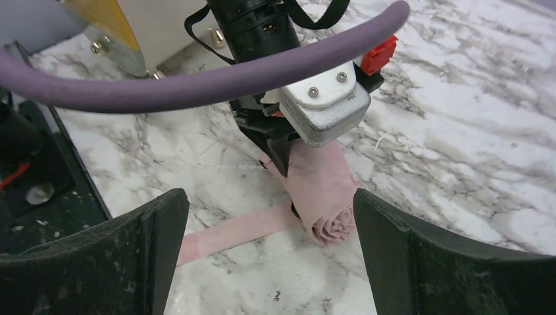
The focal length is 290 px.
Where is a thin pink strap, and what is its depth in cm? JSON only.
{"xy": [271, 220], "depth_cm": 31.1}
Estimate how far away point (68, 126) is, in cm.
40.7
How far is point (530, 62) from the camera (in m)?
0.41
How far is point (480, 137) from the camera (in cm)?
35.0
